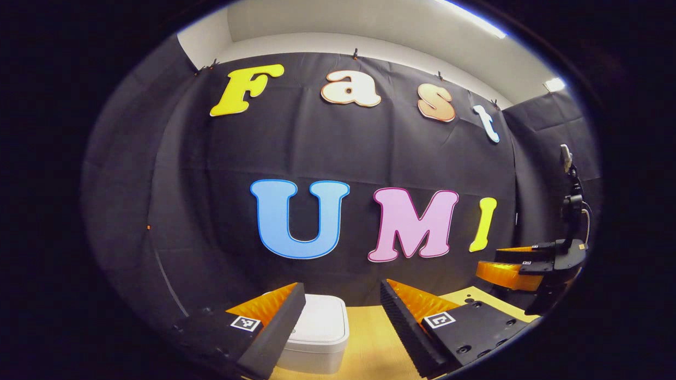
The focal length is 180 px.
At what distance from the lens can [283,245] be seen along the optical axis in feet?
1.917

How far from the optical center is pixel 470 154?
0.595 m

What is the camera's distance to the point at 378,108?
0.591 metres

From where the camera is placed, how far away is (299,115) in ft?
1.916

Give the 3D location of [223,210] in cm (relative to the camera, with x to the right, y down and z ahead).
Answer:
(-44.7, 8.6, 57.3)

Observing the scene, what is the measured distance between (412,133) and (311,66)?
546 mm

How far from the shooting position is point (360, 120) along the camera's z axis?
592mm

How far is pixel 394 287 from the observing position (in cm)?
10.9

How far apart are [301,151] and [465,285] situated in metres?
1.104

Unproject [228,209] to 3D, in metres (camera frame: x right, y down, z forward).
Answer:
(-0.421, 0.080, 0.573)

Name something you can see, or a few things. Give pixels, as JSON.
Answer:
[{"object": "ceiling strip light", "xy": [482, 20]}]

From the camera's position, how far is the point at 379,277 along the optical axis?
0.615 meters

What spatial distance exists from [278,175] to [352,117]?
1.166ft

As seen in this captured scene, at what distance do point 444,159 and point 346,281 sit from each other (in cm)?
68.7

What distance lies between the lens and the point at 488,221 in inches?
23.86
